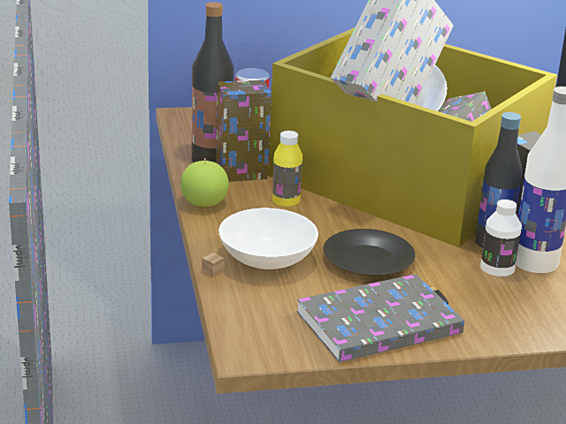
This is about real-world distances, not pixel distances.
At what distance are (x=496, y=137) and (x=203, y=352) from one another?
1.047 meters

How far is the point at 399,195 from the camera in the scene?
2004 millimetres

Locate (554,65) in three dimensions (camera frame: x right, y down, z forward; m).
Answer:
(0.594, -0.321, 2.595)

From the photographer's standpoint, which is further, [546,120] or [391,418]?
[391,418]

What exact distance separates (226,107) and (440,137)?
1.291 feet

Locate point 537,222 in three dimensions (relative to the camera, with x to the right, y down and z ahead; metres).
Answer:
(0.400, 0.016, 1.865)

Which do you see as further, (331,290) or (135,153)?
(135,153)

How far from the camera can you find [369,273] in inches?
72.84

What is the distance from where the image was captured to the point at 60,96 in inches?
157.87

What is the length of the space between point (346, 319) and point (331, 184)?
0.417m

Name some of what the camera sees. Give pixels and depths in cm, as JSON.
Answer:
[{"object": "box", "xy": [243, 129], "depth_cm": 210.0}, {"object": "bottle", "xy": [287, 170], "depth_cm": 203.7}]

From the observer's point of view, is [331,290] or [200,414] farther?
[200,414]

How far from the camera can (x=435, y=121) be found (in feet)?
6.248

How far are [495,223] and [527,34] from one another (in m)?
0.818

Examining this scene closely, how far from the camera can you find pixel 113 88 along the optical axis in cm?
409.1

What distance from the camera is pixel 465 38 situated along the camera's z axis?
2524mm

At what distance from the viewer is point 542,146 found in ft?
5.988

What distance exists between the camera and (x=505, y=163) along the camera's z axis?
6.213ft
